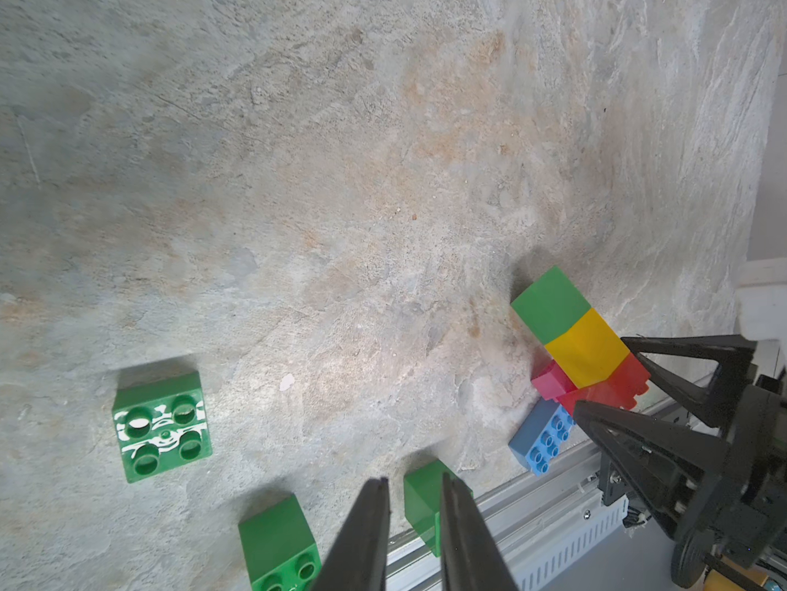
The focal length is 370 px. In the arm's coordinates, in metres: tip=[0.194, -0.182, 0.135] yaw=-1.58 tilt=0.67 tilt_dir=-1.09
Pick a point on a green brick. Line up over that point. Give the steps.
Green brick: at (157, 411)
Where the gripper would land: (283, 351)
Error right in the image ≈ -0.056 m
Error up in the image ≈ -0.011 m
Image right, in the arm's axes = (cos(yaw), sin(yaw)) = (cos(-1.58), sin(-1.58)) = (-0.009, -1.000)
Image up, in the arm's axes = (-sin(yaw), cos(yaw)) = (1.000, -0.009)
Move = error right * image right + error up * image up = -0.056 * (-0.009, -1.000) + (-0.011) * (1.000, -0.009) = (-0.010, 0.056) m
Target = tip + move = (0.194, -0.182) + (-0.010, 0.056) = (0.184, -0.126) m
Length of the move = sqrt((-0.010)^2 + 0.056^2) = 0.057 m
Already lined up (within 0.02 m)? 0.057 >= 0.02, so no
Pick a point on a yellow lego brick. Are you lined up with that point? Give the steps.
Yellow lego brick: at (587, 350)
Where the gripper would land: (283, 351)
Error right in the image ≈ 0.186 m
Error up in the image ≈ -0.021 m
Image right, in the arm's axes = (cos(yaw), sin(yaw)) = (cos(-1.58), sin(-1.58)) = (-0.009, -1.000)
Image up, in the arm's axes = (-sin(yaw), cos(yaw)) = (1.000, -0.009)
Move = error right * image right + error up * image up = 0.186 * (-0.009, -1.000) + (-0.021) * (1.000, -0.009) = (-0.023, -0.186) m
Target = tip + move = (0.194, -0.182) + (-0.023, -0.186) = (0.171, -0.368) m
Length of the move = sqrt((-0.023)^2 + (-0.186)^2) = 0.187 m
Lined up (within 0.02 m)? 0.187 >= 0.02, so no
